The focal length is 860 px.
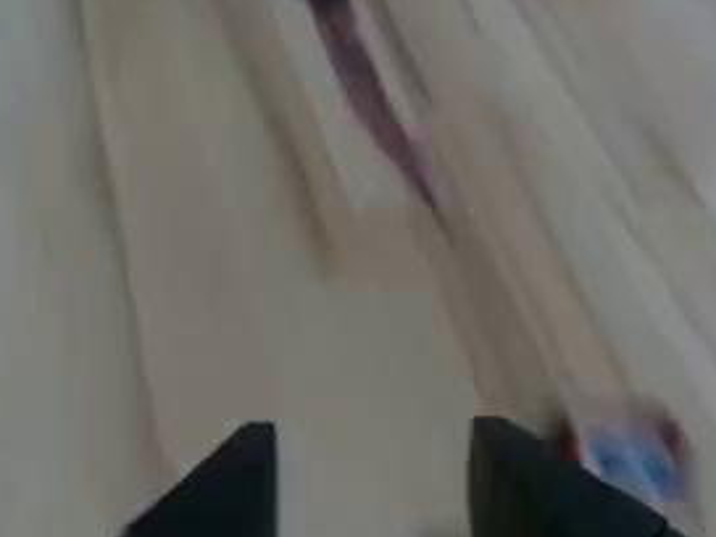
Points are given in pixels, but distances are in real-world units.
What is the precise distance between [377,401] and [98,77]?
0.692 feet

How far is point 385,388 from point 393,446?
0.88 inches

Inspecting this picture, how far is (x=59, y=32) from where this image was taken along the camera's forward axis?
1.366 ft

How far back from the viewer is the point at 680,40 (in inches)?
16.45

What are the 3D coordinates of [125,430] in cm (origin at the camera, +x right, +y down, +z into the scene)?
(-8.1, 5.6, 28.9)

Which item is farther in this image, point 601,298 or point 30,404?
point 601,298

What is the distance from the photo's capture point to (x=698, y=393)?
0.306m

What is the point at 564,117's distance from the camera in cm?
38.6

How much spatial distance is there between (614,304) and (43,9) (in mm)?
309

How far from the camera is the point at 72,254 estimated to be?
33.4cm

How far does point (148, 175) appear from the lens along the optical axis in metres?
0.360

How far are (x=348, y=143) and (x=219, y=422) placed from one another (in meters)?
0.141

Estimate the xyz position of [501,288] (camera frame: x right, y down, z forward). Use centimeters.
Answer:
(5.3, 0.8, 33.0)

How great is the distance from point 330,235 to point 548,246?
85 millimetres

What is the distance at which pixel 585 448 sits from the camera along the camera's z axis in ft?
0.896

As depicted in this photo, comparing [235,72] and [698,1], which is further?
[698,1]

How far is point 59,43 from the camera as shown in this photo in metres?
0.411

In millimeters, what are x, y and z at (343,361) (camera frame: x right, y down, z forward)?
(-6, 34, 308)

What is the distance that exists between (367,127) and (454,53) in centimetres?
6.4

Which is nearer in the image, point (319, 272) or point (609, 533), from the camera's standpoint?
point (609, 533)

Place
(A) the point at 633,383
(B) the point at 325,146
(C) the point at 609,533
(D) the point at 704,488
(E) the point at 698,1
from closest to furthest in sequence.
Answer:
(C) the point at 609,533, (D) the point at 704,488, (A) the point at 633,383, (B) the point at 325,146, (E) the point at 698,1

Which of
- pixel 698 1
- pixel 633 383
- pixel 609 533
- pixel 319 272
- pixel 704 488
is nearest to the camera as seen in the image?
pixel 609 533

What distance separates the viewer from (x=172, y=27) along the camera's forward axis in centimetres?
41.9
